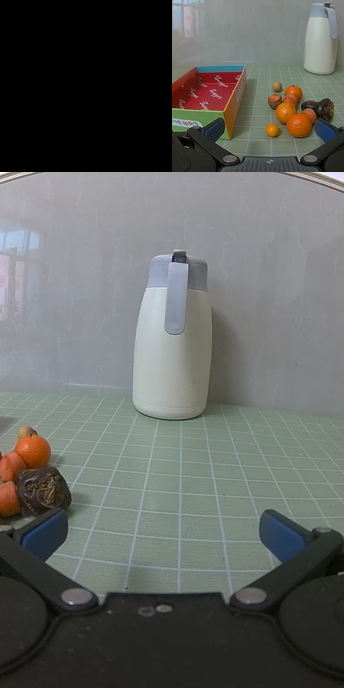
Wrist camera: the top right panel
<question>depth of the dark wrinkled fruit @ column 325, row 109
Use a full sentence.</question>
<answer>From the viewpoint of this photo, the dark wrinkled fruit @ column 325, row 109 is 9.3 inches away.</answer>
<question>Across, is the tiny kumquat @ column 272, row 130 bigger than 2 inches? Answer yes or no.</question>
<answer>no</answer>
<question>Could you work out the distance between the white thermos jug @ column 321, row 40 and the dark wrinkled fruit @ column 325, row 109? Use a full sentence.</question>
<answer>The actual distance between the white thermos jug @ column 321, row 40 and the dark wrinkled fruit @ column 325, row 109 is close to 11.9 inches.</answer>
